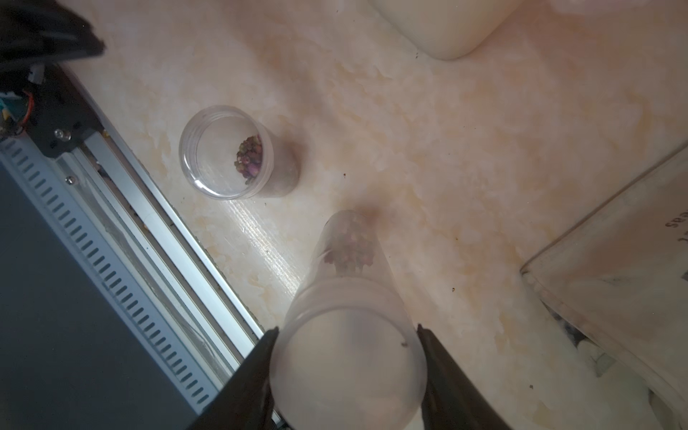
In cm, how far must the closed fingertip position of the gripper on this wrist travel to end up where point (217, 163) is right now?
14.9

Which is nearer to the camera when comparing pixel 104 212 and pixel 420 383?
pixel 420 383

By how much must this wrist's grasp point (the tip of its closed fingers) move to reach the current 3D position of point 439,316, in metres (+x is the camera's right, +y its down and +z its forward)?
(0.119, 0.080, 0.213)

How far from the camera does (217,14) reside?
0.285m

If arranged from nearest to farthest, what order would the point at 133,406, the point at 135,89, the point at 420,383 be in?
the point at 420,383
the point at 135,89
the point at 133,406

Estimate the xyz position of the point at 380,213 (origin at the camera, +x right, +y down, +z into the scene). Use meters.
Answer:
(0.043, 0.006, 0.300)

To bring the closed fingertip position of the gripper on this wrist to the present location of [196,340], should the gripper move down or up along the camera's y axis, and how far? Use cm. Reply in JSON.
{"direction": "down", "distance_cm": 10.7}

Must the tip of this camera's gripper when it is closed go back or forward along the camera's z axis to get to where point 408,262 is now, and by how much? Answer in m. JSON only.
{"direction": "forward", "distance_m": 0.209}

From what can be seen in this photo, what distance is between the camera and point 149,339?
12.02 inches

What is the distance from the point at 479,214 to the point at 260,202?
0.899ft

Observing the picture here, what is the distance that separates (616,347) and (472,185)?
0.678ft

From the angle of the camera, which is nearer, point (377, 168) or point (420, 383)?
point (420, 383)

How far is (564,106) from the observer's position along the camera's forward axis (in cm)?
29.7

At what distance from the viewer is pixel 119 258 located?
11.76 inches

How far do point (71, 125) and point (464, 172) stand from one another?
0.466 m

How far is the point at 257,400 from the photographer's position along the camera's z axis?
0.242 ft

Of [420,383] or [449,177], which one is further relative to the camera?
[449,177]

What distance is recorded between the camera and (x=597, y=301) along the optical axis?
0.265 m

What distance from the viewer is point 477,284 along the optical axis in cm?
30.7

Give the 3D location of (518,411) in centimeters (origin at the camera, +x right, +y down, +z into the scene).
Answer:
(22.7, 25.1, 31.7)

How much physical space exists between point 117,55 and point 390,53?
12.80 inches

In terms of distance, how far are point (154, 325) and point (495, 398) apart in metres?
0.448

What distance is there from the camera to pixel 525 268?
0.307m

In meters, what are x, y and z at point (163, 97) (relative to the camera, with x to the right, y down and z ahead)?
(-0.219, -0.124, 0.289)

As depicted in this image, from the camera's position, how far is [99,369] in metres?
0.307

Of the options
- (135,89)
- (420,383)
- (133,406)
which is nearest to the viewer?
(420,383)

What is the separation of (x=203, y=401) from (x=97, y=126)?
0.343 m
